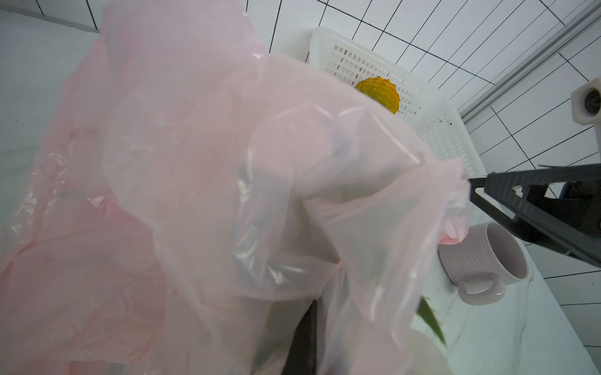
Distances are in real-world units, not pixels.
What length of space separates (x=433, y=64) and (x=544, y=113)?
33.8 centimetres

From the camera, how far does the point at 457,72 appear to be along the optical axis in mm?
549

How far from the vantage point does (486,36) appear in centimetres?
48.0

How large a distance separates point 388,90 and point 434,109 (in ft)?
0.611

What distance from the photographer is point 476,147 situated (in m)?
0.701

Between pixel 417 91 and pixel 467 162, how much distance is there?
0.637 ft

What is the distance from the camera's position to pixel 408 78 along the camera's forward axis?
1.561 feet

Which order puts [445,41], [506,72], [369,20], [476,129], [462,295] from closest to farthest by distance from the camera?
[462,295] < [369,20] < [445,41] < [506,72] < [476,129]

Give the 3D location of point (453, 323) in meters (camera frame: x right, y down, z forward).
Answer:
(0.225, 0.202, 0.335)

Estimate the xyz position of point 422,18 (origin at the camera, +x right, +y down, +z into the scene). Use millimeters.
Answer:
(224, -320, 424)

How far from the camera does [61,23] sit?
293 millimetres

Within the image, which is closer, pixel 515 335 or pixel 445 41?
pixel 515 335

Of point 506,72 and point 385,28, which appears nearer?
point 385,28

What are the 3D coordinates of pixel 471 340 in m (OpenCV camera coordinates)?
(0.254, 0.227, 0.333)

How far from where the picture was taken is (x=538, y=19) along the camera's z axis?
0.468m

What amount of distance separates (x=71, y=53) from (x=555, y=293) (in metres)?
1.050

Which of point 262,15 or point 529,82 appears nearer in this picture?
point 262,15

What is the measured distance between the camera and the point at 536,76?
574mm

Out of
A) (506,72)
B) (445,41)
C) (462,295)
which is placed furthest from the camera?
(506,72)

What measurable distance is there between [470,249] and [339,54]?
0.404 meters

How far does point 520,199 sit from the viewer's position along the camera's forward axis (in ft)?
0.459

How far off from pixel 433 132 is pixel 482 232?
0.241 metres

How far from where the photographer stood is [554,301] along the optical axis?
482mm
